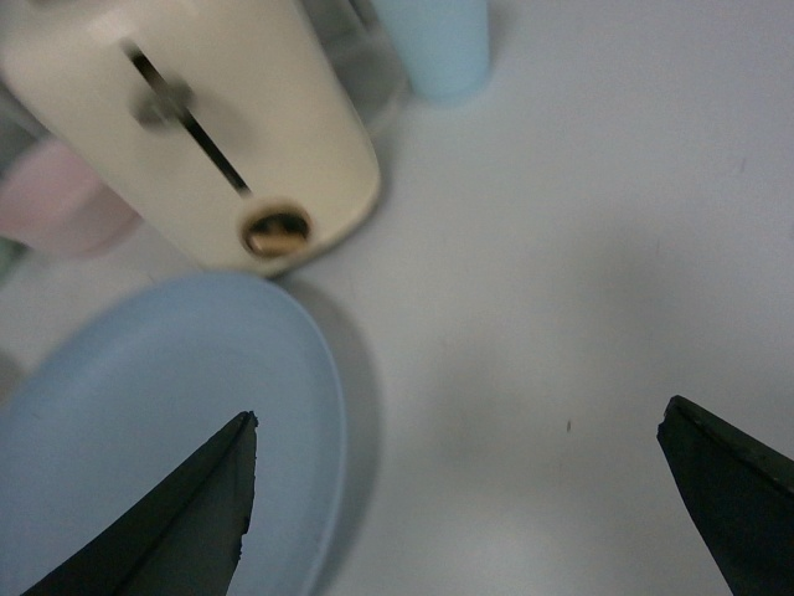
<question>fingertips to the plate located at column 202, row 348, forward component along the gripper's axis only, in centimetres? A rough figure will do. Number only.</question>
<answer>17</answer>
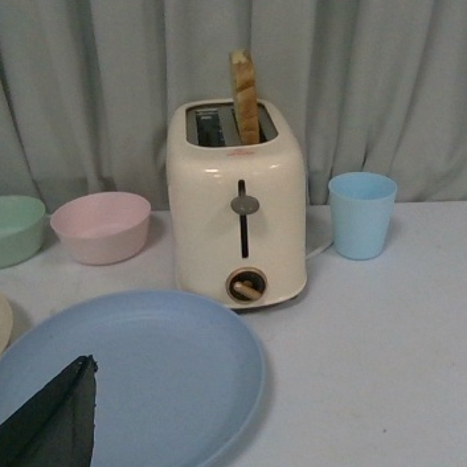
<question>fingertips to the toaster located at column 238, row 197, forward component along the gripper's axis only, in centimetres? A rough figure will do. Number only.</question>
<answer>34</answer>
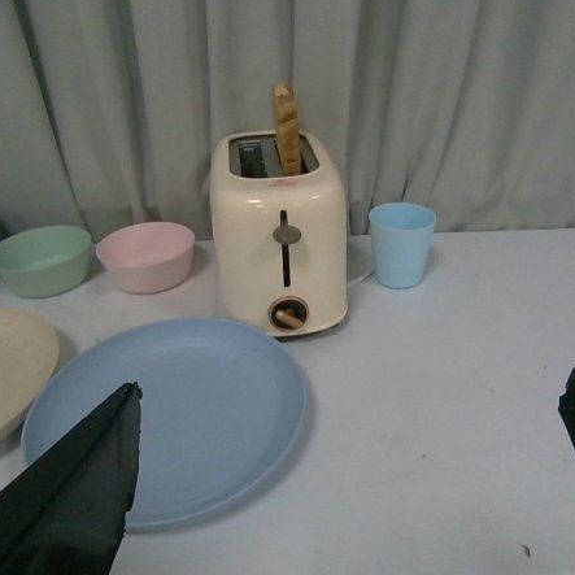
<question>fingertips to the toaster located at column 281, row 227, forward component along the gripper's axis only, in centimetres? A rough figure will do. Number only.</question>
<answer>34</answer>
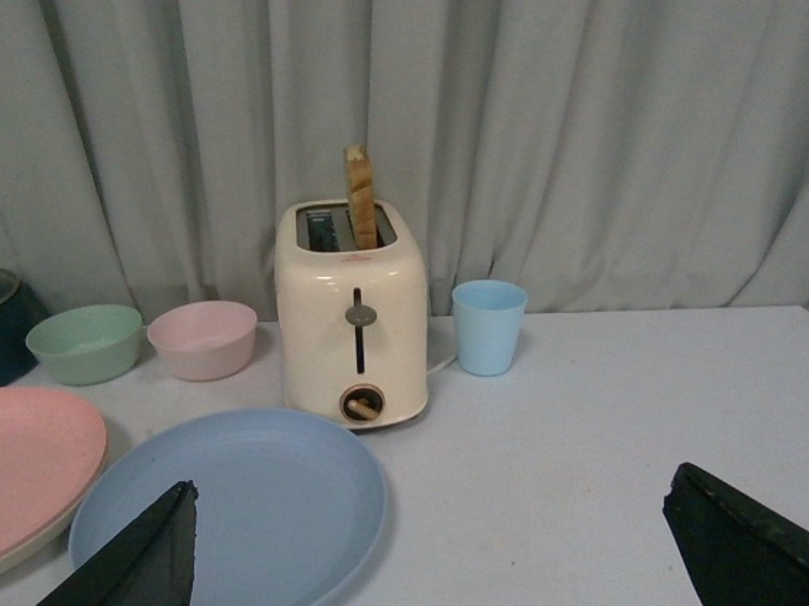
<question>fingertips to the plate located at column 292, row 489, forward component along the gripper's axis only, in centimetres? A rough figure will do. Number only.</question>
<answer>28</answer>
